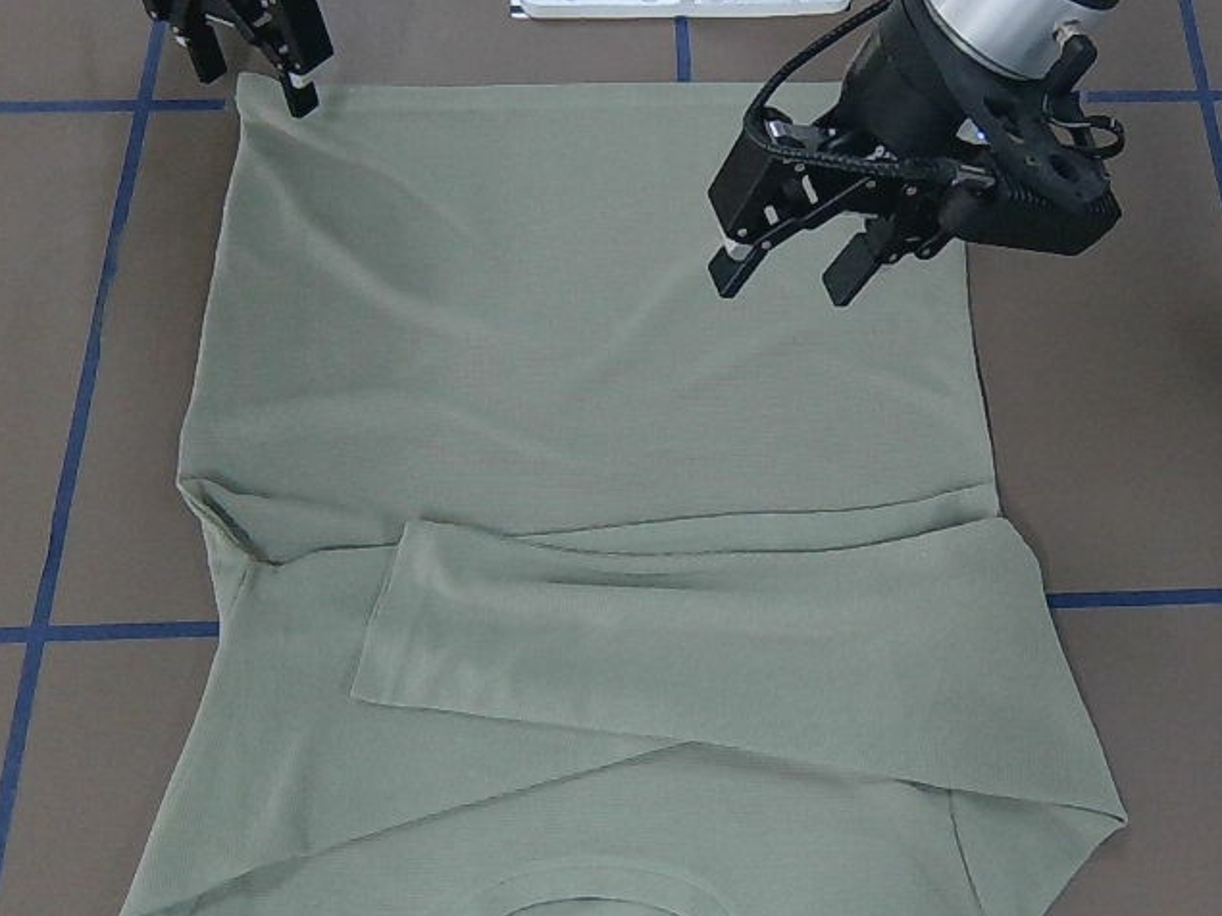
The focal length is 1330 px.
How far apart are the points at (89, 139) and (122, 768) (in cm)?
46.4
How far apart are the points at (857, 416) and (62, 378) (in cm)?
52.7
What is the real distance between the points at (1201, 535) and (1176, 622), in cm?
6.4
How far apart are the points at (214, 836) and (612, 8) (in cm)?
64.6
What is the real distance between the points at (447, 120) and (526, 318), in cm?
18.0
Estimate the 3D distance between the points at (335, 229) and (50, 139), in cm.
23.0
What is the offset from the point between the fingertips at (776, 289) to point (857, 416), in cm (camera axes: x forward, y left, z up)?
19.7, -5.3, -6.3
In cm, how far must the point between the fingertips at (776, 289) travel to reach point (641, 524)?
22.5
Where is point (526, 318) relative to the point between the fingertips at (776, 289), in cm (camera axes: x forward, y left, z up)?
22.4, 17.3, 0.5
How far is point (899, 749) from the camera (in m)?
0.781
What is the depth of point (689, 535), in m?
0.844
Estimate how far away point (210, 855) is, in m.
0.747
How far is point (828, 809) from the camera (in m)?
0.775
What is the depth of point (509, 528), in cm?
84.9
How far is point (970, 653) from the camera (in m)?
0.820
